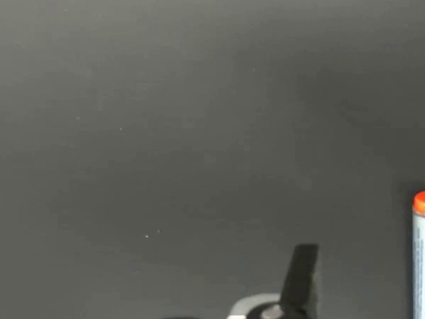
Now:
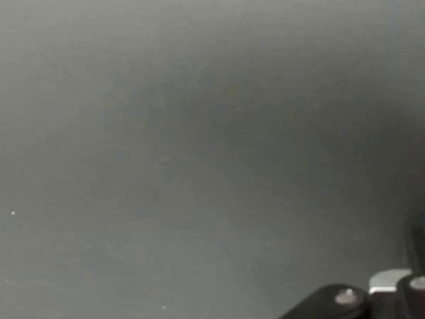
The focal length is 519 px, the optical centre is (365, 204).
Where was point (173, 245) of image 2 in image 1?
[251, 246]
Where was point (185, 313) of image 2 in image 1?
[257, 288]
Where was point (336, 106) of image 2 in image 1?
[349, 165]
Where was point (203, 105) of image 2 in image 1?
[271, 165]
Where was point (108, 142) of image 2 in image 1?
[216, 186]
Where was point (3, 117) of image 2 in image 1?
[158, 173]
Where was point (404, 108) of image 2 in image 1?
[388, 166]
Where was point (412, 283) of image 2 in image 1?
on the gripper
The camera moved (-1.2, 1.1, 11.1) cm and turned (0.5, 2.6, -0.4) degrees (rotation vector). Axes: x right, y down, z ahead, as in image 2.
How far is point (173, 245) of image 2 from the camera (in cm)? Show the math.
Match in image 1: (251, 246)
Lens distortion: small
Without the rotation = (251, 246) rotated by (-0.5, -2.6, 0.4) degrees = (226, 250)
Parallax in x = 226 - 173 = 53 px
Pixels from centre = 226 - 365 = -139 px
Depth = (focal length * move right - pixels from centre * move ahead) / parallax = (519 * (-1.2) - (-139) * 11.1) / 53 = (-622.8 - (-1542.9)) / 53 = 920.1 / 53 = 17.4 cm
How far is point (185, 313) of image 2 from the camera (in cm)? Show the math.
Match in image 1: (257, 288)
Lens distortion: small
Without the rotation = (257, 288) rotated by (-0.5, -2.6, 0.4) degrees = (231, 293)
Parallax in x = 231 - 185 = 46 px
Pixels from centre = 231 - 365 = -134 px
Depth = (focal length * move right - pixels from centre * move ahead) / parallax = (519 * (-1.2) - (-134) * 11.1) / 46 = (-622.8 - (-1487.4)) / 46 = 864.6 / 46 = 18.8 cm
